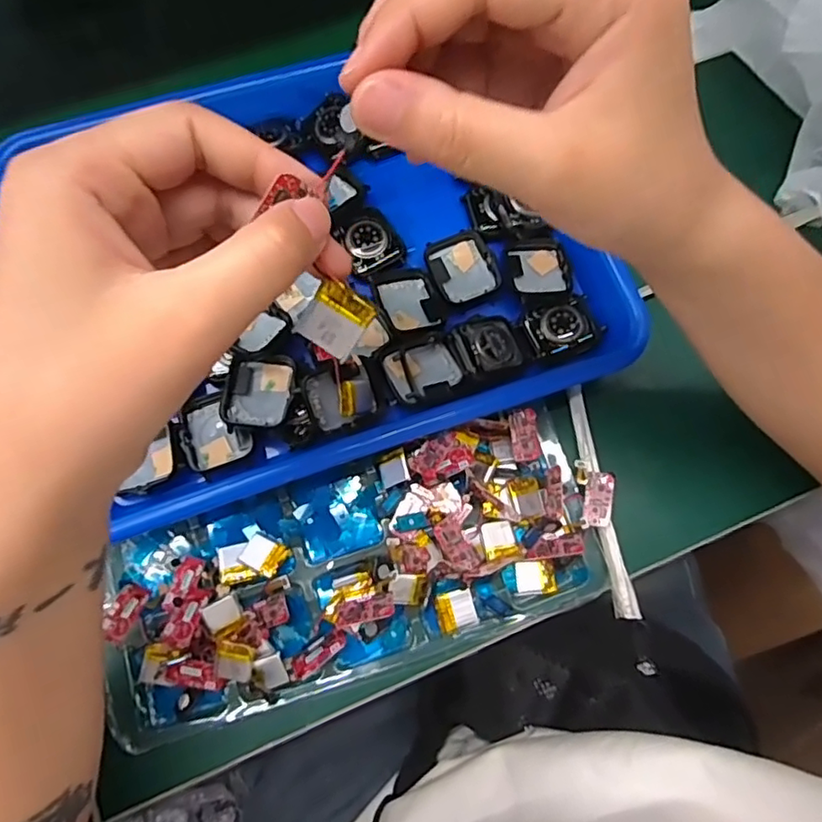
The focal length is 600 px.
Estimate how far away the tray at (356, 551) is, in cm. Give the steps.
Edge pixels: (108, 665), (588, 498)
Real size ~ 26.6 cm
Size in the image = sqrt((588 - 108)**2 + (665 - 498)**2) = 508 px
Depth = focal length * real size / size in the image = 600 * 26.6 / 508 = 31.4 cm
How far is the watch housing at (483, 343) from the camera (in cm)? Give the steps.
Edge pixels: (456, 346), (520, 346)
Real size ~ 3.5 cm
Size in the image = 520 - 456 = 64 px
Depth = focal length * real size / size in the image = 600 * 3.5 / 64 = 32.8 cm
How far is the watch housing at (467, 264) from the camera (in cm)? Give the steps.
Edge pixels: (450, 237), (476, 302)
Real size ~ 4.1 cm
Size in the image = sqrt((476 - 450)**2 + (302 - 237)**2) = 70 px
Depth = focal length * real size / size in the image = 600 * 4.1 / 70 = 35.1 cm
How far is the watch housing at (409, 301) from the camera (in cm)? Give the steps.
Edge pixels: (376, 301), (441, 301)
Real size ~ 3.7 cm
Size in the image = 441 - 376 = 65 px
Depth = focal length * real size / size in the image = 600 * 3.7 / 65 = 34.2 cm
